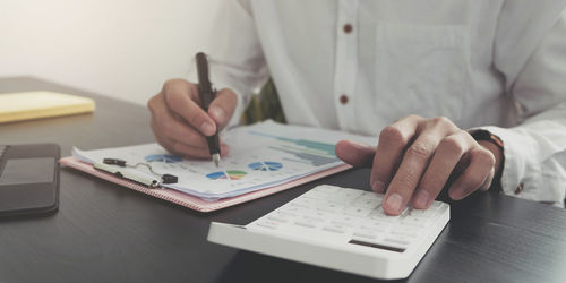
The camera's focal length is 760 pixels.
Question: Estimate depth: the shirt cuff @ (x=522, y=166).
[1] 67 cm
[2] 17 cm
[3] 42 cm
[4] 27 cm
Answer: [1] 67 cm

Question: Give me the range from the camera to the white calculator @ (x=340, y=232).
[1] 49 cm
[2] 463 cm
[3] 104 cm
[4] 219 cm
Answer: [1] 49 cm

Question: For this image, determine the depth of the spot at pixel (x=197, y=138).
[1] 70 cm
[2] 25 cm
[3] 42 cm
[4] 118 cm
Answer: [1] 70 cm

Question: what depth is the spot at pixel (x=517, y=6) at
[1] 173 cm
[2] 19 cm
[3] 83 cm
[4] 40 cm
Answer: [3] 83 cm

